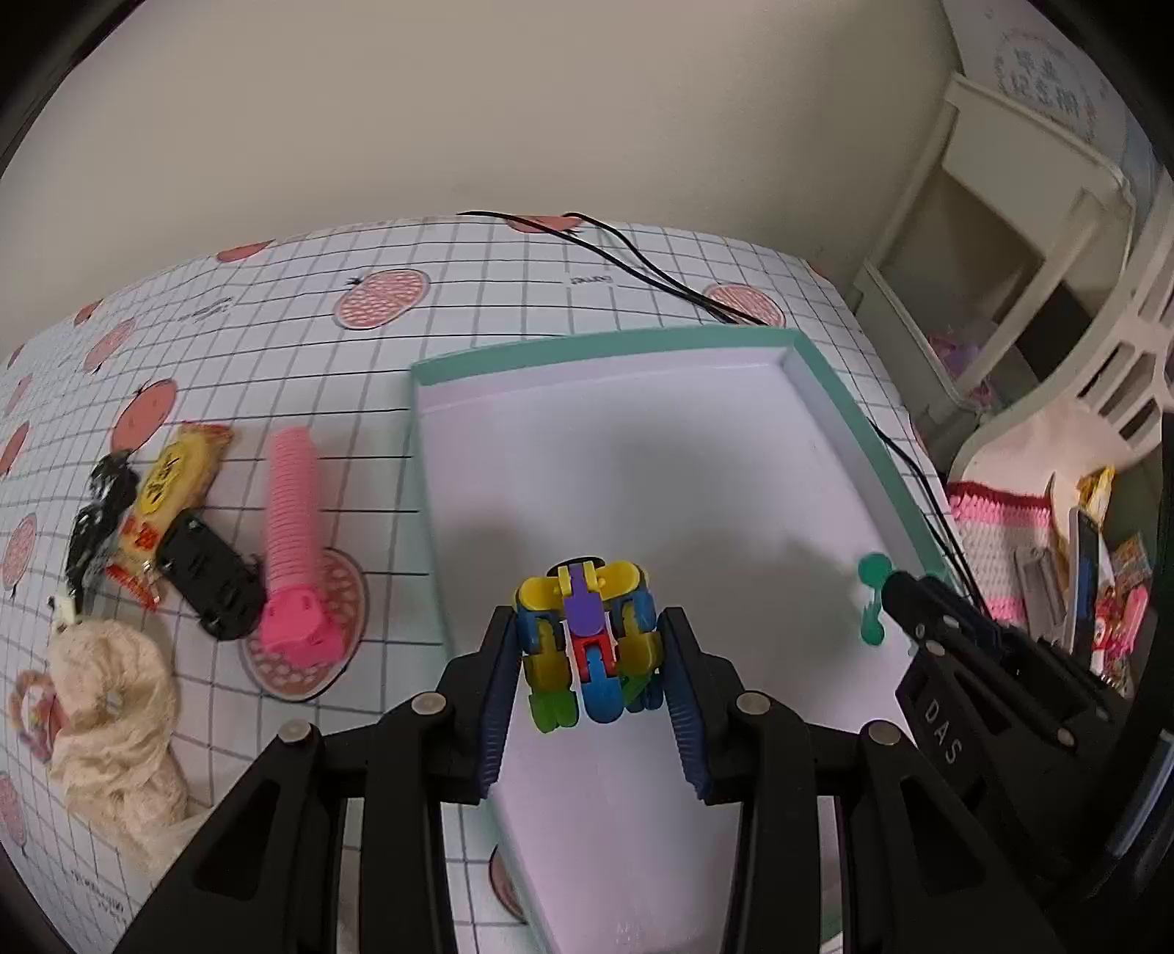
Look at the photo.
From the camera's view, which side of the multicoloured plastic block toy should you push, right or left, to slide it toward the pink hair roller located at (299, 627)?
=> right
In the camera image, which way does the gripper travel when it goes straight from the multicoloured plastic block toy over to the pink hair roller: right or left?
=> left
